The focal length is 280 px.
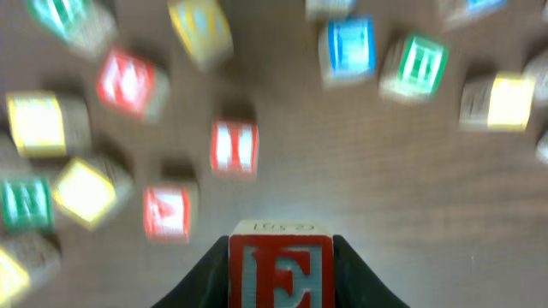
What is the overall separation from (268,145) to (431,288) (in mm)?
183

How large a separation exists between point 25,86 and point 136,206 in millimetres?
117

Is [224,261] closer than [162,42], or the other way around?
[224,261]

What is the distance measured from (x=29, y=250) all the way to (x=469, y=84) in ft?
1.145

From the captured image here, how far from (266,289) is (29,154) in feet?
0.732

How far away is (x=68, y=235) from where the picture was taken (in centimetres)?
21.1

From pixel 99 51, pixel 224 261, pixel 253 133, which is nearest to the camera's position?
pixel 224 261

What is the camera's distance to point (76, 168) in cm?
17.7

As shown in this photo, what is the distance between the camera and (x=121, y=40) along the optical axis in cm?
20.0

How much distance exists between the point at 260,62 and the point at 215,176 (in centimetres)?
9.3

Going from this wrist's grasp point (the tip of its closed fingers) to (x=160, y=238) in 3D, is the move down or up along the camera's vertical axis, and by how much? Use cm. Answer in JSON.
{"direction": "down", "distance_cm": 3.2}

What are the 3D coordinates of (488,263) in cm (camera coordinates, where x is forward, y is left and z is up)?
(23.3, -18.0, -9.2)

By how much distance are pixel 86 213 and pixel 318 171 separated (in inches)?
6.37

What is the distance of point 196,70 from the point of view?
20.5 cm

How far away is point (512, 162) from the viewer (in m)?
0.227

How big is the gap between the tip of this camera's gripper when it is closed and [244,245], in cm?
2.4

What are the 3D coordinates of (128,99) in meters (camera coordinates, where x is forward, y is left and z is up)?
(0.174, 0.093, 0.034)

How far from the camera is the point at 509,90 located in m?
0.189

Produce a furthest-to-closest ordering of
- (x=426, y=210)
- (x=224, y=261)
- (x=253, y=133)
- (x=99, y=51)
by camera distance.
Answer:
(x=426, y=210)
(x=99, y=51)
(x=253, y=133)
(x=224, y=261)

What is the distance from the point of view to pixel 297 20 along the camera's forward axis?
20.6cm

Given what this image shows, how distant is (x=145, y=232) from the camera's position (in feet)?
0.703

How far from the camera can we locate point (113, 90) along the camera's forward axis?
173mm

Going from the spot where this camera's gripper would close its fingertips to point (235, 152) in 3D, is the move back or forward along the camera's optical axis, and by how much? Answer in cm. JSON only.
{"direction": "forward", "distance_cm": 8.4}

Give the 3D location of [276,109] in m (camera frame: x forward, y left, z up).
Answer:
(0.211, -0.001, 0.033)

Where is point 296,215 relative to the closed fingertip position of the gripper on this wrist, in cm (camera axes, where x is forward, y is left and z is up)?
(12.4, -1.7, -1.4)

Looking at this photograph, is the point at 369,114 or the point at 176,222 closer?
the point at 176,222

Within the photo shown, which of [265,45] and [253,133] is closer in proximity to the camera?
[253,133]
